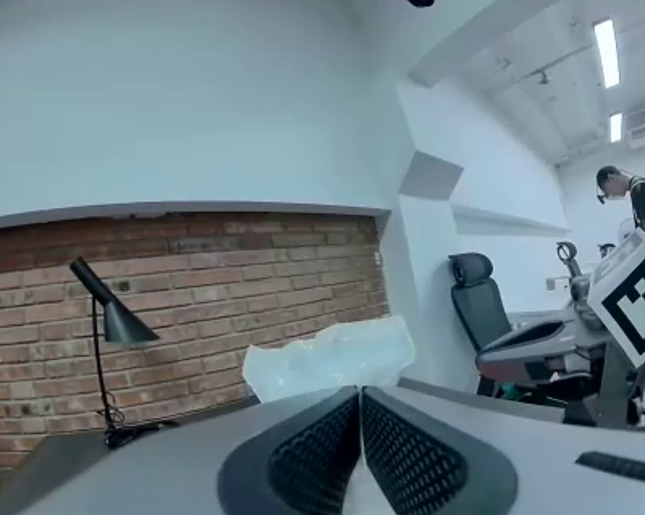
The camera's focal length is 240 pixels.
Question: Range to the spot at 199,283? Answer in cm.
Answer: Around 85 cm

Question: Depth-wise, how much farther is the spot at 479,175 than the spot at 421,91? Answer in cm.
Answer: Around 59 cm

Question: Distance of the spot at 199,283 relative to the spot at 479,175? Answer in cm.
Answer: Around 211 cm

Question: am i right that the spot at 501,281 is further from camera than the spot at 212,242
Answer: Yes

